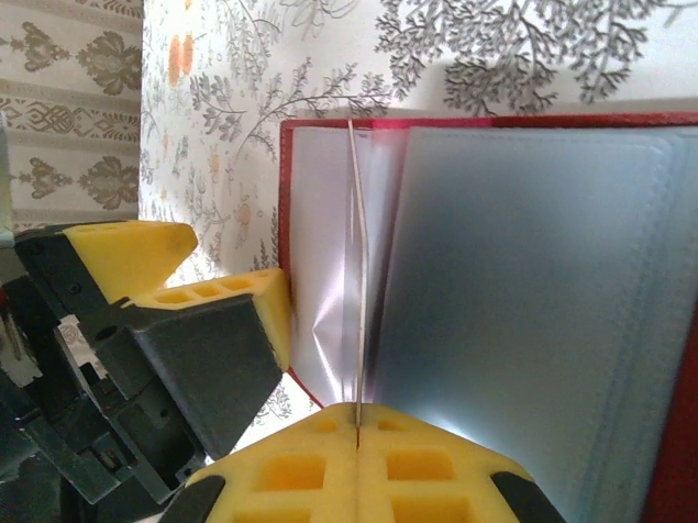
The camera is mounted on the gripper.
The distance separating the card holder at (524,305) and the thin pale leaf at (364,273) is roughly 6 centimeters.
The distance separating point (54,57) and point (452,419) is roughly 57 centimeters.
The distance separating point (594,362) and point (184,177) is roughly 31 centimeters.
The distance separating point (101,47) and point (474,273) is roughly 55 centimeters.
As for point (452,419) and the card holder at (524,305), the farther away is point (452,419).
The depth of the thin pale leaf at (364,273) minus the depth of point (474,273) comes out to 4 centimeters.
As for point (101,47) and point (465,445), the farther away is point (101,47).
From the lens, point (184,177) is about 33 centimeters away.
